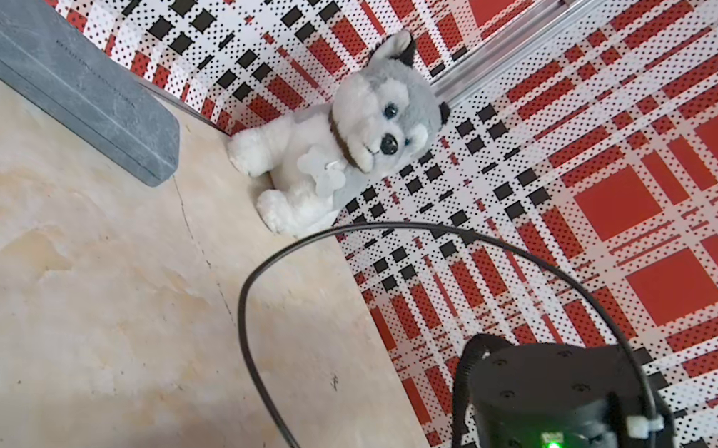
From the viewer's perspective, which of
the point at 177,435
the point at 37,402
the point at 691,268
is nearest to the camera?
the point at 37,402

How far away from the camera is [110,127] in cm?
33.3

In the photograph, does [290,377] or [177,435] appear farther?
[290,377]

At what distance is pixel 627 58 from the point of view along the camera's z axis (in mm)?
743

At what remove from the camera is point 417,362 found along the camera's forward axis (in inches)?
30.08

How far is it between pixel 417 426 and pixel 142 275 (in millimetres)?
458

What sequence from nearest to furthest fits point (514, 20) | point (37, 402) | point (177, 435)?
point (37, 402) → point (177, 435) → point (514, 20)

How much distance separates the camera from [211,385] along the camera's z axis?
326mm

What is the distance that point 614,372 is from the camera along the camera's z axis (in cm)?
22.8

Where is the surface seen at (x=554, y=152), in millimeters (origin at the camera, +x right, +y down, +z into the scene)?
(258, -86, 752)

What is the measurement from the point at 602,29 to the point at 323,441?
25.24 inches

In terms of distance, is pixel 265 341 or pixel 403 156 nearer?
pixel 265 341

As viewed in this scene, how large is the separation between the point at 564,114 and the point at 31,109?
2.210 feet

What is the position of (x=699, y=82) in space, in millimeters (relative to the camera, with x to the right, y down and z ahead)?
(399, -154, 710)

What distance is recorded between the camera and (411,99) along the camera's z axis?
0.522m

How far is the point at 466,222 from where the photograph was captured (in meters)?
0.775

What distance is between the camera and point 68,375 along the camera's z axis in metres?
0.228

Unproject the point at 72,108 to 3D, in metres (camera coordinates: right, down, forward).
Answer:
(-0.203, -0.078, 0.316)

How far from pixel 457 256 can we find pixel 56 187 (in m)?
0.594

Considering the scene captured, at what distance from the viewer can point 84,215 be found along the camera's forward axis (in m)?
0.299

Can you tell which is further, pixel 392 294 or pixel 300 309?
pixel 392 294

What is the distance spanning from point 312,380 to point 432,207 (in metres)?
0.405

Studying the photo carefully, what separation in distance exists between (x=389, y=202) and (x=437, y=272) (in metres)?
0.134
